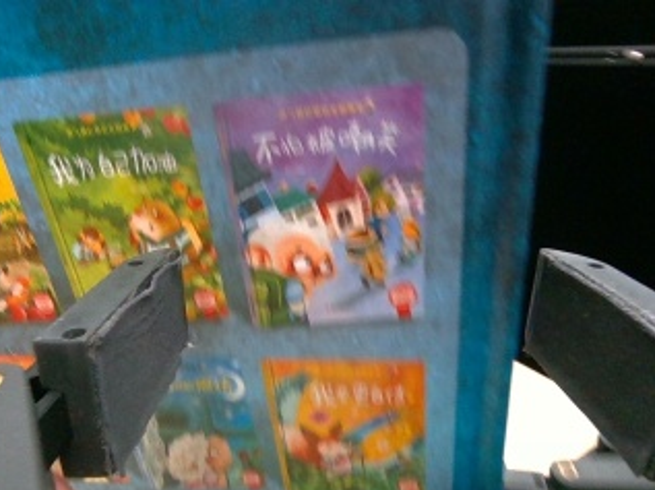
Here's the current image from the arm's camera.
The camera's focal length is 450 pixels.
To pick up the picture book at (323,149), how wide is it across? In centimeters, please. Just about 4.0 centimeters.
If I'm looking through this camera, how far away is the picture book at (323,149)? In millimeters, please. 91 millimeters or so.
